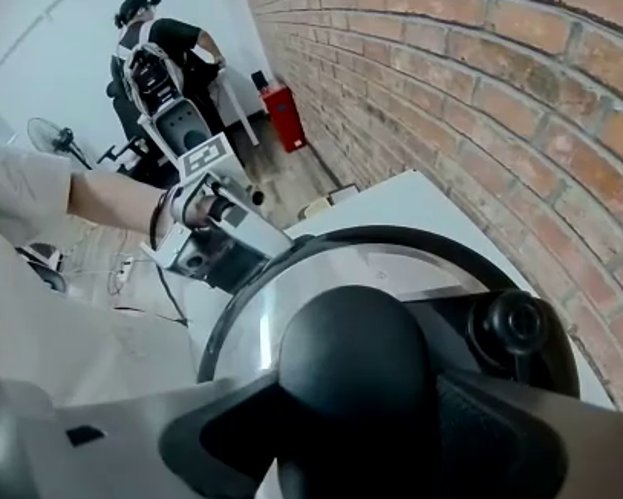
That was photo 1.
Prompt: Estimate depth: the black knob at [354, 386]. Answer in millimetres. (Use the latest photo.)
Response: approximately 82 millimetres

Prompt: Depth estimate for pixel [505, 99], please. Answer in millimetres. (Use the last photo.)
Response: approximately 208 millimetres

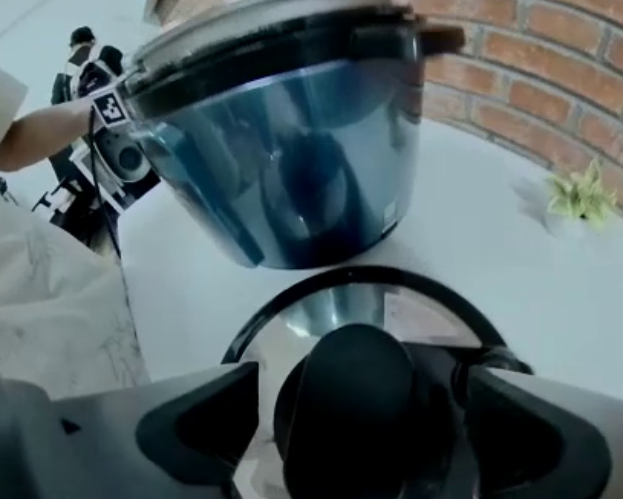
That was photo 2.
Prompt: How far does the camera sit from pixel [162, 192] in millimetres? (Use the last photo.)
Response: approximately 442 millimetres

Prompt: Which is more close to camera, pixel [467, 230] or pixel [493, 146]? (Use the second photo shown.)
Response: pixel [467, 230]

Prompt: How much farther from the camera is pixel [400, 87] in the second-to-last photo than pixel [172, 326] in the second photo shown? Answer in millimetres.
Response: 179 millimetres

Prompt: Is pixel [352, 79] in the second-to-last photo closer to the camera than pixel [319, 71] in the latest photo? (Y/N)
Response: N

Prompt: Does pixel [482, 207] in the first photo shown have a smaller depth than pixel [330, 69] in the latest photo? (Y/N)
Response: N

